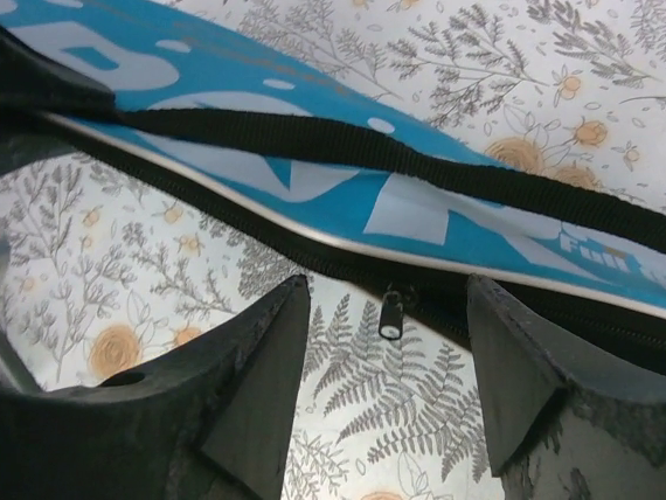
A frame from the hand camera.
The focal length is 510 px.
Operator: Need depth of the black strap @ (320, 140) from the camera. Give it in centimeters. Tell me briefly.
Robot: 21.3 cm.
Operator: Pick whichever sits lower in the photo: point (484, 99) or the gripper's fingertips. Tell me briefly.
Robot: The gripper's fingertips are lower in the photo.
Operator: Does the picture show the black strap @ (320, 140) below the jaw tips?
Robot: No.
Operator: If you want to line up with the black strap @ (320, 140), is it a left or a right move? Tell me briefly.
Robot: Should be left.
